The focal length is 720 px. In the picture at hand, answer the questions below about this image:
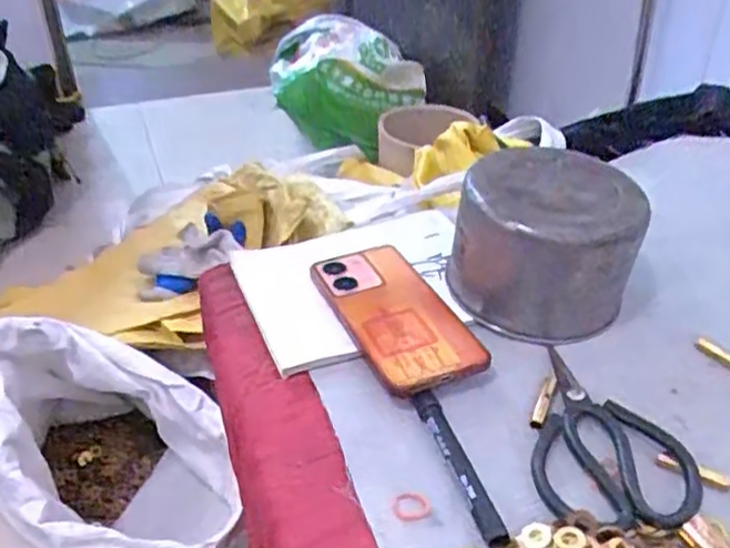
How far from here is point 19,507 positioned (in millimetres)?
643

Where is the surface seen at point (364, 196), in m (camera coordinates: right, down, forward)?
(-0.001, -0.120, 1.124)

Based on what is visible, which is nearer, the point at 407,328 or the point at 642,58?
the point at 407,328

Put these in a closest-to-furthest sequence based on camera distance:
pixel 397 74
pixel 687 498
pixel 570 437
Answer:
pixel 687 498 < pixel 570 437 < pixel 397 74

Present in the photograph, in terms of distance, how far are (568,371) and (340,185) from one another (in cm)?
71.8

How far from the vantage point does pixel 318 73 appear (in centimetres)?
122.4

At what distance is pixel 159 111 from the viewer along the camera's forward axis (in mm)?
1433

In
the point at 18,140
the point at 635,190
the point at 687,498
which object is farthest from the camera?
the point at 18,140

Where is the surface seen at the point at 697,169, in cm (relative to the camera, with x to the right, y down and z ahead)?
(30.6, -9.7, 66.7)

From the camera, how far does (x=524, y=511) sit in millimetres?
411

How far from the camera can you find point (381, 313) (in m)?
0.514

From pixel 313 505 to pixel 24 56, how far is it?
1.015 metres

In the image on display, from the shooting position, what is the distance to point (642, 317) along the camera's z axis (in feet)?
1.765

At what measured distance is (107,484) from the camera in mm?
892

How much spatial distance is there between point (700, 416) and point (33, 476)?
57.3 cm

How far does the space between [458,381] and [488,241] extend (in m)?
0.100

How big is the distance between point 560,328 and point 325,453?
18.9cm

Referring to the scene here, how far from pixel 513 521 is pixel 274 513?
13.7cm

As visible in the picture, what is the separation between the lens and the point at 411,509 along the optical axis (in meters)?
0.418

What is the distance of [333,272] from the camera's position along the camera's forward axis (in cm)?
55.5

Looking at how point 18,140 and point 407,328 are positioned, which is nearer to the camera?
point 407,328

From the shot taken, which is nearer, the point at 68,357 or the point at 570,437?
the point at 570,437

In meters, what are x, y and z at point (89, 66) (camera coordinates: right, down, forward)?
(-0.567, -0.428, 1.489)
